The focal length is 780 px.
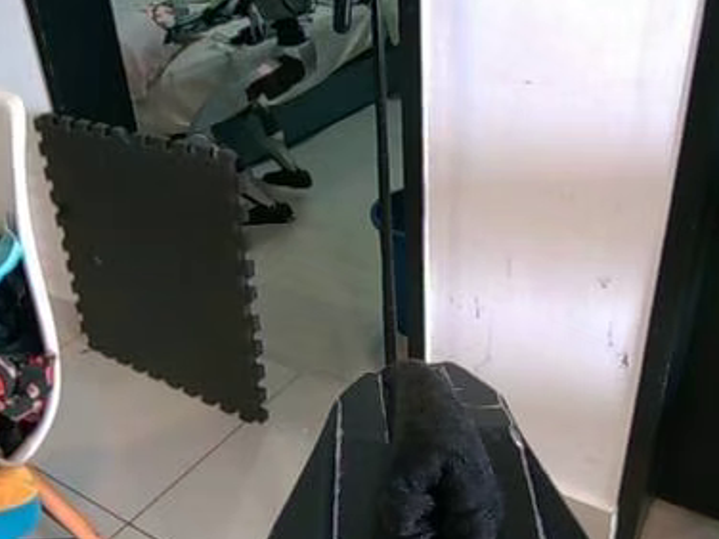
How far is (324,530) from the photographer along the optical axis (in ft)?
0.24

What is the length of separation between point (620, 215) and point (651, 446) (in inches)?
14.59

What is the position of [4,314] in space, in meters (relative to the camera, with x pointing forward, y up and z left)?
(0.894, -0.052, 0.407)

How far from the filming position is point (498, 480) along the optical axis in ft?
0.25

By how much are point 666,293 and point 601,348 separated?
0.471 ft

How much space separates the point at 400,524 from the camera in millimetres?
71

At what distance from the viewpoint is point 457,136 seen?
1105 mm

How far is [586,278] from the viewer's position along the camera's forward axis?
1.10 metres

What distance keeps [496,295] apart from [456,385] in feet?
3.68

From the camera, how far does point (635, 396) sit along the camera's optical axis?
1135mm

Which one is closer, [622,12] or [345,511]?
[345,511]

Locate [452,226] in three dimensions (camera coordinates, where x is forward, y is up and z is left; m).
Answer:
(1.182, 0.065, -0.139)

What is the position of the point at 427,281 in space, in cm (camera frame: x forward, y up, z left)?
(126.1, -2.0, -10.9)

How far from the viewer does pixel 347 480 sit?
76mm

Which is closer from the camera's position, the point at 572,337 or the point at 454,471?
the point at 454,471

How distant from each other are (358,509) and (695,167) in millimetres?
976

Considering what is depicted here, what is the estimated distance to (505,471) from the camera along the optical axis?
0.254 feet

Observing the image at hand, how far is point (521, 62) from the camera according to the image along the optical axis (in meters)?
1.01

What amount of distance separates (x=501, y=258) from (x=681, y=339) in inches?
11.17

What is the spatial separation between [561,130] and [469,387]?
97.9 cm
